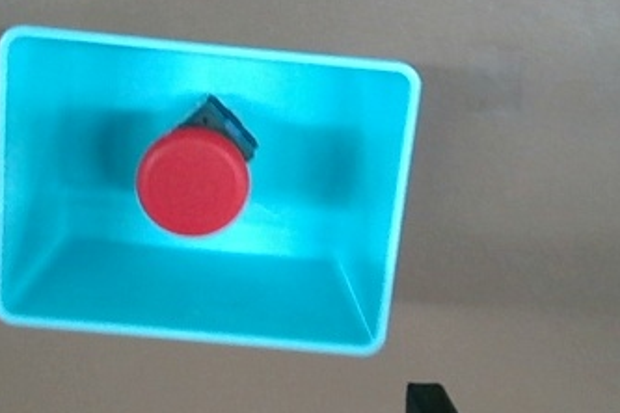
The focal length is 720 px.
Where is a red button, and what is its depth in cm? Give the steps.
Pixel: (192, 173)
Edges: (136, 181), (248, 181)
Apparent size = 248 - 136 = 112 px
Physical size ≈ 3.9 cm
Depth = focal length × physical size / apparent size = 720 × 3.9 / 112 = 25.1 cm
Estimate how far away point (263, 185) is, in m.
0.34
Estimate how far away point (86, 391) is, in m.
0.35
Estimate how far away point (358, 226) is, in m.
0.31
